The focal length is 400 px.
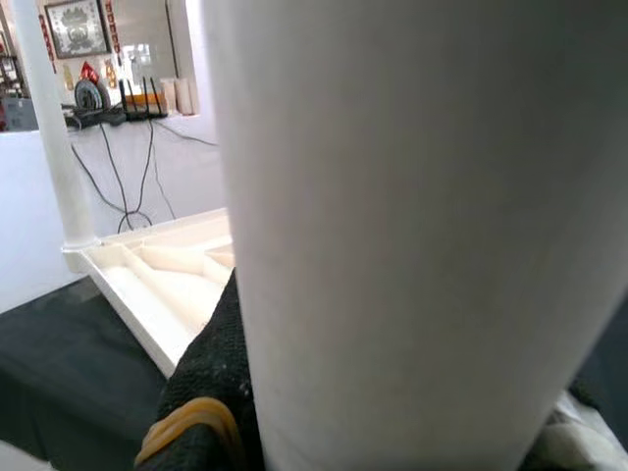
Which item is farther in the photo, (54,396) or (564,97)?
(54,396)

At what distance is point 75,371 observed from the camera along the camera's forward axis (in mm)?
367

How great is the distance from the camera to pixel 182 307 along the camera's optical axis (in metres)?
0.416

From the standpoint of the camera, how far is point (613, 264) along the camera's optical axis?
47mm

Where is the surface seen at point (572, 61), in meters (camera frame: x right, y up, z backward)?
(0.024, 0.015, -0.036)

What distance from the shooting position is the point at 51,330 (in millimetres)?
428

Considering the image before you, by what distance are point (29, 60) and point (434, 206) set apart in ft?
2.059

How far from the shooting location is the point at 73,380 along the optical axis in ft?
1.169

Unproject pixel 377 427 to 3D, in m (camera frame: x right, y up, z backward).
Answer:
(0.009, -0.028, -0.055)

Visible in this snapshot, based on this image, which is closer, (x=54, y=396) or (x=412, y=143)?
(x=412, y=143)

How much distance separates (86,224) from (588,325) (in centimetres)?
64.2

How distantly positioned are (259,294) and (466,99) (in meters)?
0.036

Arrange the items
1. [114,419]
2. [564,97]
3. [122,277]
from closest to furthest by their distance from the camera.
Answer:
[564,97], [114,419], [122,277]

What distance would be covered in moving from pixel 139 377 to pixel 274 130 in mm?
378

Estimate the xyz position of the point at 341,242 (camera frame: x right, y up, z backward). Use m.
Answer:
(0.003, -0.002, -0.046)

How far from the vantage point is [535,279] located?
0.146 ft

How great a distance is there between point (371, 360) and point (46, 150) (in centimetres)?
61.0

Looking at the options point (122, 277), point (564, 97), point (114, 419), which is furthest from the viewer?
point (122, 277)

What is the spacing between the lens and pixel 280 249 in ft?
0.164

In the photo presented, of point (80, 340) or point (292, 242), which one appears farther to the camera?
point (80, 340)

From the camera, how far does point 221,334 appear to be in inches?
2.77

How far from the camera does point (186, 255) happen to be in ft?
1.744

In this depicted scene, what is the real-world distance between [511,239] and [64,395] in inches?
16.12
